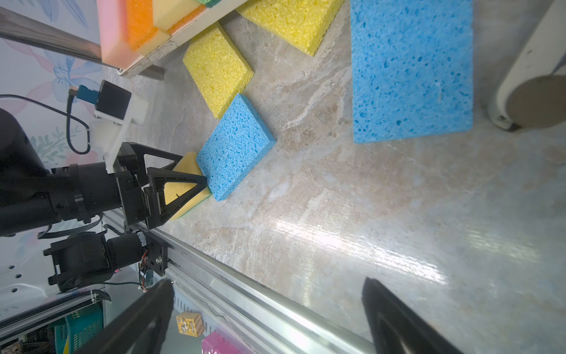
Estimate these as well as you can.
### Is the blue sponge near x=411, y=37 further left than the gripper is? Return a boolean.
False

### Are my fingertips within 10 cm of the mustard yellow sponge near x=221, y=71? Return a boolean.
False

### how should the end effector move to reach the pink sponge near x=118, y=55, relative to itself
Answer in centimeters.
Left by 22 cm / up by 11 cm / forward by 26 cm

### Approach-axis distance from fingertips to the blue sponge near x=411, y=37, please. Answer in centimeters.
12 cm

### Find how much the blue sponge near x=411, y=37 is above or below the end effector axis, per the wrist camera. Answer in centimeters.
Up by 11 cm

